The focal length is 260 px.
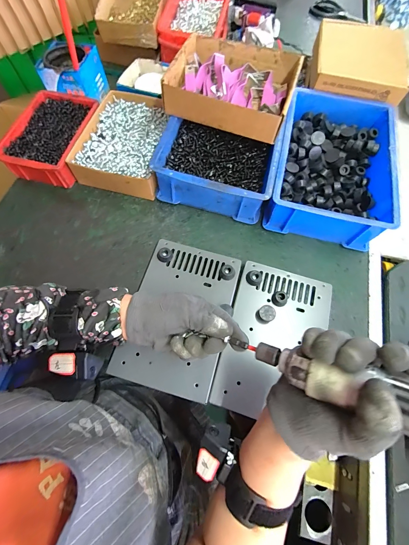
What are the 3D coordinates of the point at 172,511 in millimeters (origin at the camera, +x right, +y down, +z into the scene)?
(-47, 346, 368)

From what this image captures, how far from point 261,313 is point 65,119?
54.1 centimetres

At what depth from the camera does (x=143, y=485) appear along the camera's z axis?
0.883ft

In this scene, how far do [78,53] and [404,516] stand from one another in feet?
3.099

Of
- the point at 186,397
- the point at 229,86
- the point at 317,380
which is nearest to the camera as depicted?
the point at 317,380

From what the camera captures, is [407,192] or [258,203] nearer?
[258,203]

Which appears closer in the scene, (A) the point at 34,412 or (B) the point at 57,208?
(A) the point at 34,412

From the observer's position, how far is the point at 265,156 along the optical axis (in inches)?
19.08

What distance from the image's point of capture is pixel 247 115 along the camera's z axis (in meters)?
0.421

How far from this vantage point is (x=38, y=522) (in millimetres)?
199

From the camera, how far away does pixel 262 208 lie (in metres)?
0.482

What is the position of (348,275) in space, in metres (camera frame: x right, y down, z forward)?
(0.257, 0.005, 0.454)

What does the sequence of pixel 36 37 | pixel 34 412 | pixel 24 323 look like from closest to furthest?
1. pixel 34 412
2. pixel 24 323
3. pixel 36 37

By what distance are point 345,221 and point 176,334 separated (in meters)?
0.320

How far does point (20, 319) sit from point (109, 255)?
18.5 cm

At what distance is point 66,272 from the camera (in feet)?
1.432

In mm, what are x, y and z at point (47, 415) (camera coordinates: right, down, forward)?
(-161, 147, 262)

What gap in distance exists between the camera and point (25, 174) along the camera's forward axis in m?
0.487

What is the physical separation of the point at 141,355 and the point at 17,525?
0.663 ft

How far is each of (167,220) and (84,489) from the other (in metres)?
0.389

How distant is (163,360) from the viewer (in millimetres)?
371

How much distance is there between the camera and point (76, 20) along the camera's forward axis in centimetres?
65.9

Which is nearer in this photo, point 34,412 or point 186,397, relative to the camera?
point 34,412
